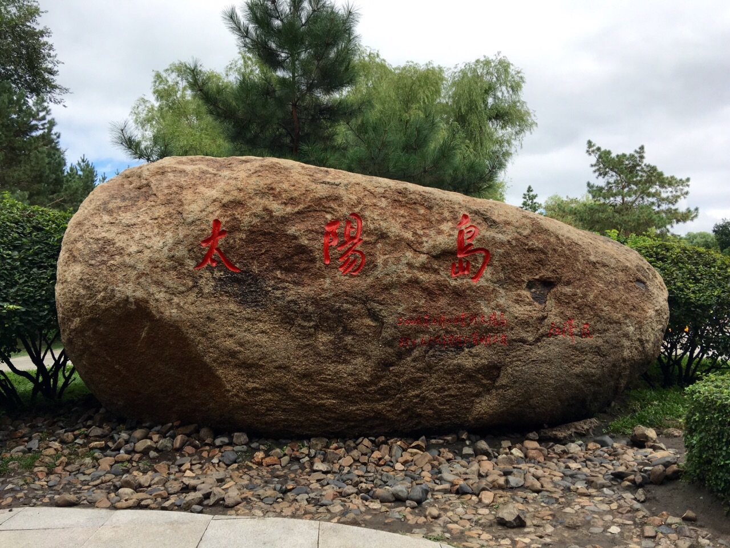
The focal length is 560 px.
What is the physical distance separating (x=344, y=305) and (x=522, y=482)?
5.87 ft

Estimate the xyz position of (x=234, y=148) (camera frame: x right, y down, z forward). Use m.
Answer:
(-2.02, -1.94, 8.68)

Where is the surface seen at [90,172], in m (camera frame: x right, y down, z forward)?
(-7.98, -2.96, 16.28)

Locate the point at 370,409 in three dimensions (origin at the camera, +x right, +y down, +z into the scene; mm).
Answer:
(43, 1061, 4406)

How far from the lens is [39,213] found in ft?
17.6

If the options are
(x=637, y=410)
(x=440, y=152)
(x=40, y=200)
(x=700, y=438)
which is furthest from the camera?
(x=40, y=200)

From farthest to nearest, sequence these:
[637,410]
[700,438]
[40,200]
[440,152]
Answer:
[40,200] > [440,152] > [637,410] > [700,438]

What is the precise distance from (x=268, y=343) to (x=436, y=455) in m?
1.58

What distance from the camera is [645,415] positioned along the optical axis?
520 centimetres

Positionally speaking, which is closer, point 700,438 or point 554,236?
point 700,438

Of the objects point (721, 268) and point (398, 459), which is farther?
point (721, 268)

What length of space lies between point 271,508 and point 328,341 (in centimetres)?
126

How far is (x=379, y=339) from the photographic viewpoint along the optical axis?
432cm

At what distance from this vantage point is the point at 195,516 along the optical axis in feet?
10.7

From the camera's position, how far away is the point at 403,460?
168 inches

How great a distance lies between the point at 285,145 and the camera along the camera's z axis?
879cm

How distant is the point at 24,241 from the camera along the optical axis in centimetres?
499

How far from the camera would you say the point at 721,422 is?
333 cm

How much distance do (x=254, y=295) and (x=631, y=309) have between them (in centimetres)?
334

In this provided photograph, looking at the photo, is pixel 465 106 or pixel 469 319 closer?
pixel 469 319

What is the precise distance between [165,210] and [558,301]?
3276 millimetres

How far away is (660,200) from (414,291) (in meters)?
26.3

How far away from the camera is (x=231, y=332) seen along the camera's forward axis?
13.7 ft
